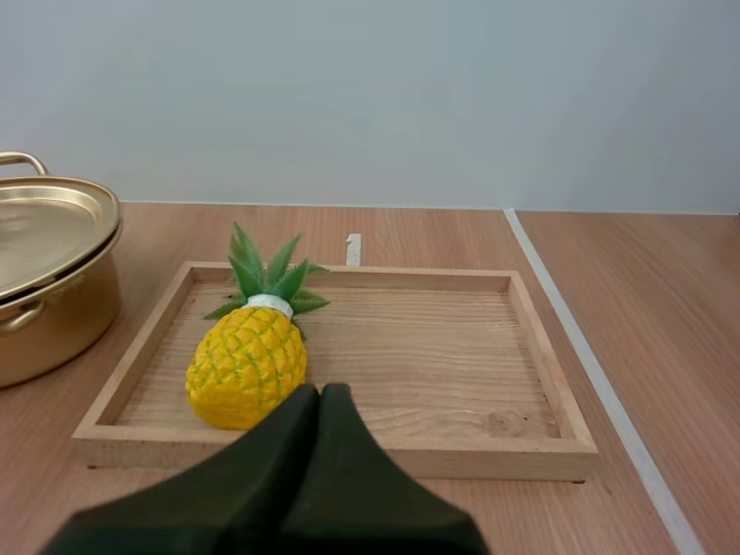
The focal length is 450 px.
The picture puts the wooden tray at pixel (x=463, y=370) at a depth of 28.3 centimetres.
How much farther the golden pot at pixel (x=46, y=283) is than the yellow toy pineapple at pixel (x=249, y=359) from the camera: 3.4 centimetres.
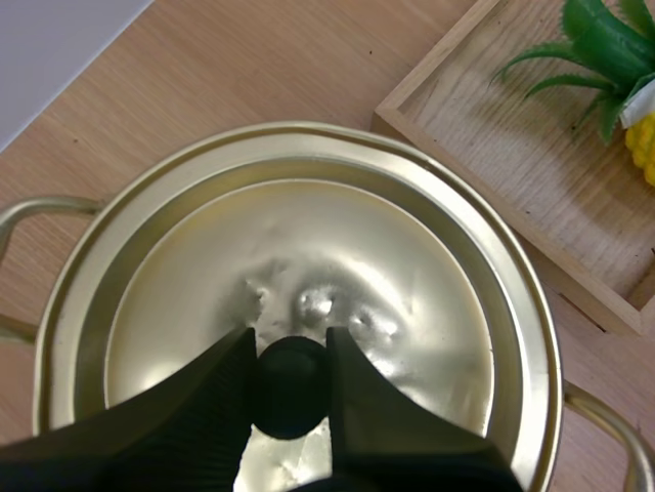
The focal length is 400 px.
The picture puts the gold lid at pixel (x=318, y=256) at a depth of 14.1 centimetres.
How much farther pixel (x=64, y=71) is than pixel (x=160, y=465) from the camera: 15.8 centimetres.
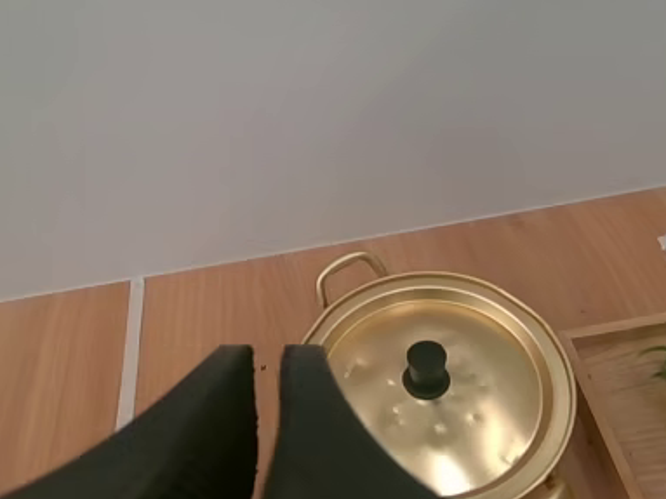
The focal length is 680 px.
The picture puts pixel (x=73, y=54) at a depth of 44.5 centimetres.
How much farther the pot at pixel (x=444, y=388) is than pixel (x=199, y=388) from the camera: 30.2 centimetres.
